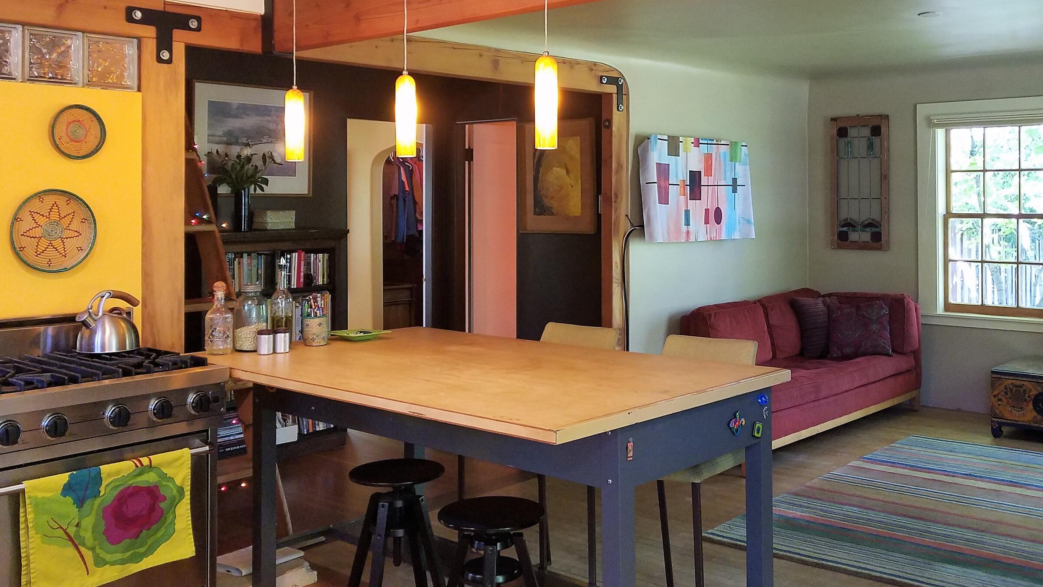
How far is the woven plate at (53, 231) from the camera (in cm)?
349.7
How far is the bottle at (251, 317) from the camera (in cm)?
382.4
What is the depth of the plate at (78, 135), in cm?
357.9
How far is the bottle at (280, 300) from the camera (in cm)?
378.2
